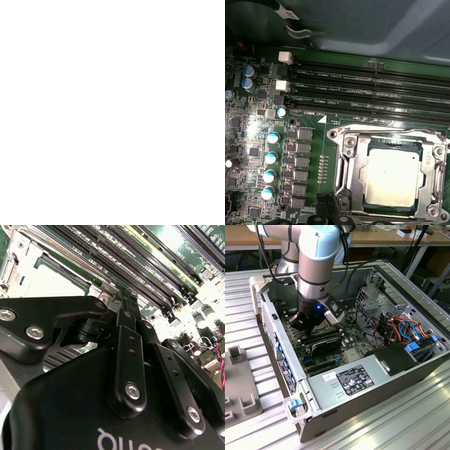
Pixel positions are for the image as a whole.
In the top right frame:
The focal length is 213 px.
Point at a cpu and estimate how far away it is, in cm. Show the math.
Location: (393, 177)
Endpoints: (385, 206), (393, 149)
Size in the image = √((393 - 385)² + (206 - 149)²) = 58 px
Real size ≈ 4.3 cm
Distance from the camera = focal length × real size / size in the image = 213 × 4.3 / 58 = 15.8 cm
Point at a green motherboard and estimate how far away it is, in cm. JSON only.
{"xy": [231, 123], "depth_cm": 16.3}
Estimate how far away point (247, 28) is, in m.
0.140
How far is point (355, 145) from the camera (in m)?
0.162
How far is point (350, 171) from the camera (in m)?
0.161
